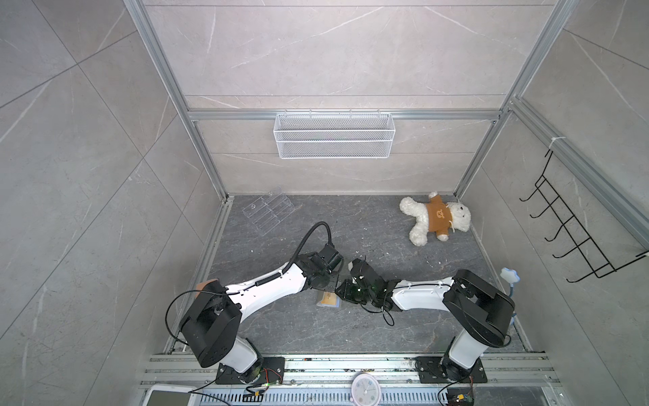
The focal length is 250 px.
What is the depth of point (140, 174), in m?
0.726
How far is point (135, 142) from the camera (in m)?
0.702
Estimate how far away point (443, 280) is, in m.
0.545
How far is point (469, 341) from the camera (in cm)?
55.1
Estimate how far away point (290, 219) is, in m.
1.144
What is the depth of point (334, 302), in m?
0.873
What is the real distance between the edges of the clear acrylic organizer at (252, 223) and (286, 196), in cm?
19.6
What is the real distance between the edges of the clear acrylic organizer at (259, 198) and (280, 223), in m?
0.143
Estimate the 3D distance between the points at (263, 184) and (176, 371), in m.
0.794
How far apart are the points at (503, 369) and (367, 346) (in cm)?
42.3
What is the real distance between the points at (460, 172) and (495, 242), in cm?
37.4
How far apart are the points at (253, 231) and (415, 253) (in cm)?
70.2
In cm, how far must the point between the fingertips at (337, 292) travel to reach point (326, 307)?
6.5
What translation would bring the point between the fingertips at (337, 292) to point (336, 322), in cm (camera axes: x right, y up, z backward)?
-0.4, -9.1, 4.8
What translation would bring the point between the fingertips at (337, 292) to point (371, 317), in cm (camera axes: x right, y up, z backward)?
12.0, -7.7, 3.5
